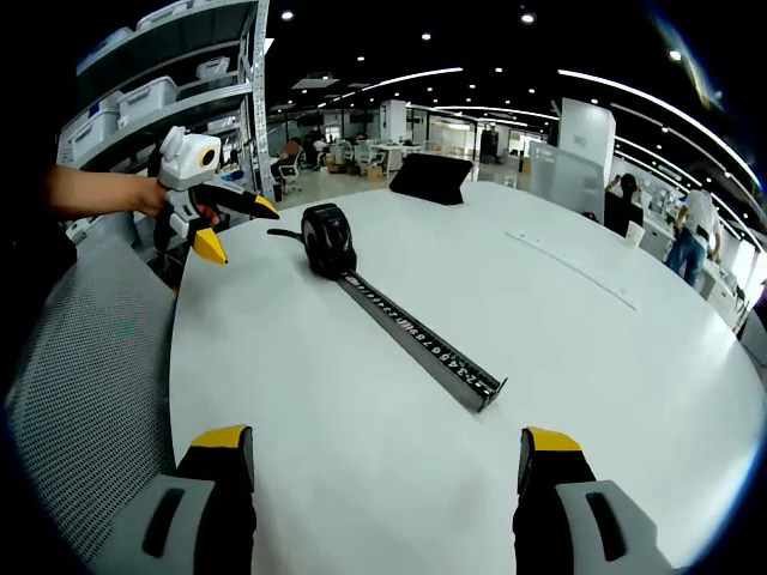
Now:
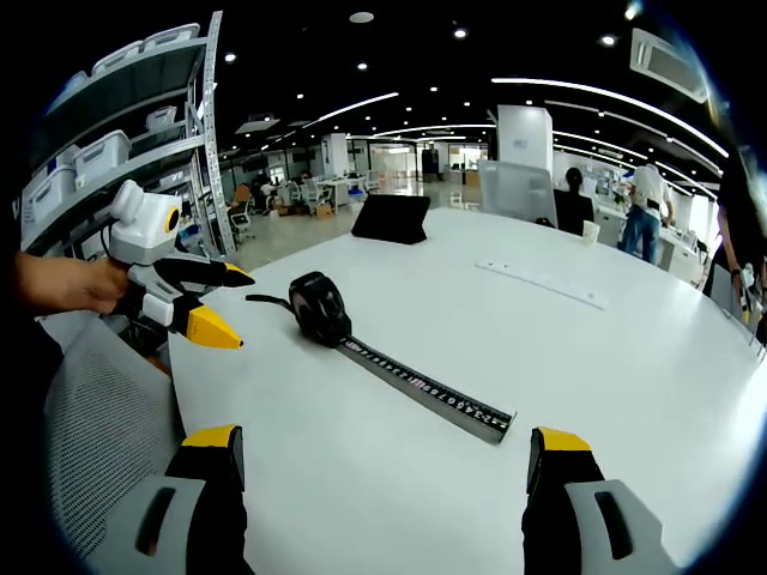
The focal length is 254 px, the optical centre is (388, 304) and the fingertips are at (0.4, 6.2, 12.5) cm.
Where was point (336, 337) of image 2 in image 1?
[337, 269]
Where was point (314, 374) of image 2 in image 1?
[307, 301]
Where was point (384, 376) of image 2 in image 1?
[374, 314]
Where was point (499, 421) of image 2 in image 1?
[484, 385]
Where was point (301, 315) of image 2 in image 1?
[309, 245]
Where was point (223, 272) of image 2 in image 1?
[252, 203]
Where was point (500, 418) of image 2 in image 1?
[486, 382]
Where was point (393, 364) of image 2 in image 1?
[386, 303]
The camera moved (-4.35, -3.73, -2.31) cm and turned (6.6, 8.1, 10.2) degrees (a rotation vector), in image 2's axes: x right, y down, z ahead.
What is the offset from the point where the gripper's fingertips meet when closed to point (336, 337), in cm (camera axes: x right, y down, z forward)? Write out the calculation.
In image 1: (337, 269)
Lens distortion: small
With the camera's turn undone = (337, 269) rotated by (-6.6, -8.1, -10.2) degrees = (296, 311)
Shift in x = 296 - 336 = -40 px
Pixels from centre = 296 - 388 = -92 px
Depth = (focal length * move right - pixels from centre * move ahead) / shift = (254 * (-4.35) - (-92) * (-2.31)) / (-40) = (-1104.9 - 212.52) / (-40) = -1317.42 / (-40) = 32.9 cm
Right of the camera = (x - centre x) * depth / focal length = (336 - 388) * 32.9 / 254 = -6.7 cm
Down from the camera = (y - centre y) * depth / focal length = (337 - 304) * 32.9 / 254 = 4.3 cm
Offset = (right, down, depth) - fingertips = (-6.7, 4.3, 32.9) - (0.4, 6.2, 12.5) = (-7.1, -1.9, 20.4) cm
Would the fingertips close on that exact spot? no
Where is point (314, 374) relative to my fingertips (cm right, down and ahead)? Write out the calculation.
In image 1: (307, 301)
Lens distortion: small
With the camera's turn undone = (307, 301) rotated by (-6.6, -8.1, -10.2) degrees = (268, 350)
Shift in x = 268 - 314 = -46 px
Pixels from centre = 268 - 388 = -120 px
Depth = (focal length * move right - pixels from centre * move ahead) / shift = (254 * (-4.35) - (-120) * (-2.31)) / (-46) = (-1104.9 - 277.2) / (-46) = -1382.1 / (-46) = 30.0 cm
Right of the camera: about -9.2 cm
Down from the camera: about 8.8 cm
Offset = (right, down, depth) - fingertips = (-9.2, 8.8, 30.0) - (0.4, 6.2, 12.5) = (-9.6, 2.6, 17.5) cm
Would the fingertips close on that exact spot? no
